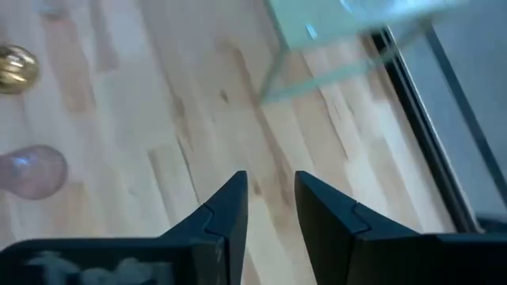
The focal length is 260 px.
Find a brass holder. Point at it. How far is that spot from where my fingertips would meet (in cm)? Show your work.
Where the fingertips would meet: pixel (277, 185), depth ≈ 10.9 cm
Brass holder: pixel (18, 60), depth ≈ 33.9 cm
Forward = object depth − fingertip depth = 33.9 − 10.9 = 23.0 cm
Right of the fingertips ≈ -32.1 cm
Down from the fingertips ≈ -12.5 cm
Distance = √(forward² + right² + down²) = √(23.0² + (-32.1)² + (-12.5)²) = 41.4 cm
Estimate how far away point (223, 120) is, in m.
0.38
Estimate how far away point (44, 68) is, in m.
0.35
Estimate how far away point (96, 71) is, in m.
0.36
